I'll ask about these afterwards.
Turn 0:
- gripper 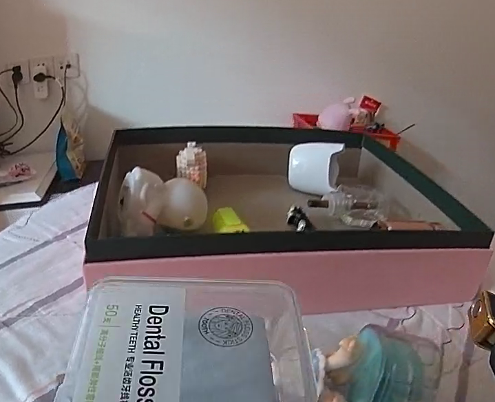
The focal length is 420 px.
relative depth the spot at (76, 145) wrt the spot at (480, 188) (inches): -23
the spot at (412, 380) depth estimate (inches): 7
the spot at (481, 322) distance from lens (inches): 6
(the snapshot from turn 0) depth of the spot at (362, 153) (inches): 19
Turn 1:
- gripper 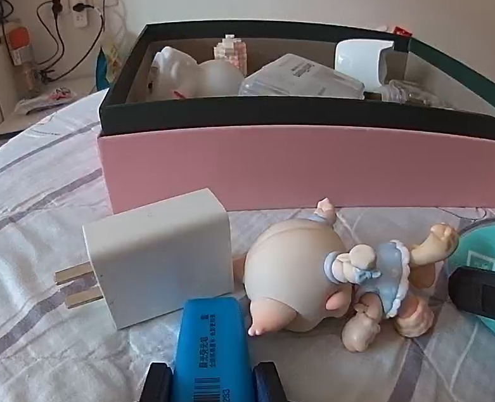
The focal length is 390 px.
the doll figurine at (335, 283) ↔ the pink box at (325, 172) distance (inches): 3
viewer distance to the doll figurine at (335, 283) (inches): 5
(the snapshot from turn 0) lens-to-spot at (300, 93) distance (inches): 60
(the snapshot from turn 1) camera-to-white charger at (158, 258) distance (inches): 5
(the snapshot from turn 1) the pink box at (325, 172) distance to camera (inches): 8
